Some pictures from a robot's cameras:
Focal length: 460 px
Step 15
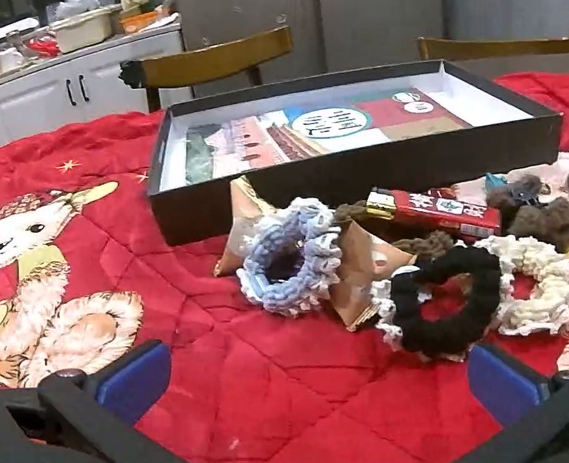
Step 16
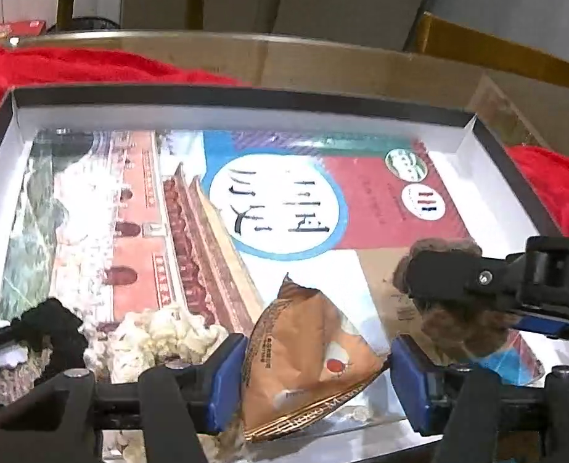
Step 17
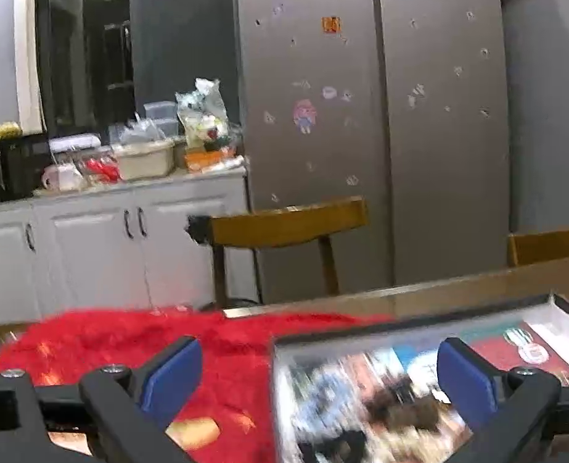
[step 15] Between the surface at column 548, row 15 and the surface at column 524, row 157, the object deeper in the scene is the surface at column 548, row 15.
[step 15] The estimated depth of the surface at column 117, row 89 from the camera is one hundred seventy-one centimetres.
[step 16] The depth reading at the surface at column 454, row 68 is fifty-one centimetres.
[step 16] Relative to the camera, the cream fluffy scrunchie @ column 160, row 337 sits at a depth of seventeen centimetres.
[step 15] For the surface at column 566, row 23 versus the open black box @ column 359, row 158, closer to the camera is the open black box @ column 359, row 158.
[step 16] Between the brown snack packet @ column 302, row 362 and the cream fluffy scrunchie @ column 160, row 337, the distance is six centimetres.
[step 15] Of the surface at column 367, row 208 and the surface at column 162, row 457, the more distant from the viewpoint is the surface at column 367, row 208.
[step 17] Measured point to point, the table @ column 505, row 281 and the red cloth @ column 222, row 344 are forty-two centimetres apart.
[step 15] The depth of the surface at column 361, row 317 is twenty-two centimetres.
